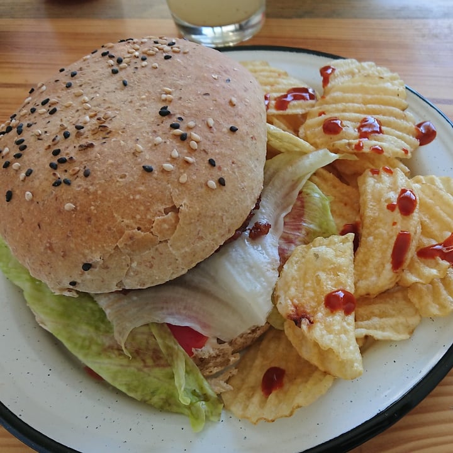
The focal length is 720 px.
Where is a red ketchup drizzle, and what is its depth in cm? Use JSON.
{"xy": [294, 97], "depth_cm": 38.8}
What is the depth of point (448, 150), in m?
0.362
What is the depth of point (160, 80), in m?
0.317
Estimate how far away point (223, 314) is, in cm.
30.8
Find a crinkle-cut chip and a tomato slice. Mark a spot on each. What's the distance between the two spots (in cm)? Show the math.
Crinkle-cut chip: at (312, 309), depth ≈ 29.9 cm
Tomato slice: at (188, 338), depth ≈ 31.6 cm
Difference across the image ≈ 5.5 cm
Depth difference = 31.6 − 29.9 = 1.7 cm
Distance = √(difference across the image² + depth difference²) = √(5.5² + 1.7²) = 5.8 cm
